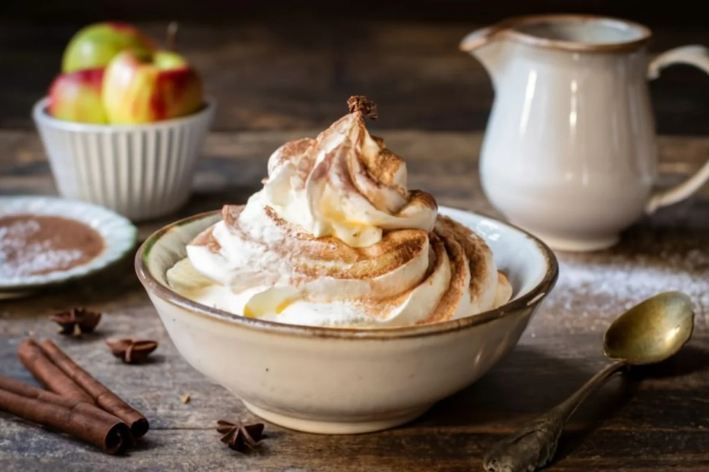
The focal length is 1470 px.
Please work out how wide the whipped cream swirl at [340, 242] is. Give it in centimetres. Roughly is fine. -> Roughly 11 cm.
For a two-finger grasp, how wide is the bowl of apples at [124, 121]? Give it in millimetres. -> That'd be about 105 mm.
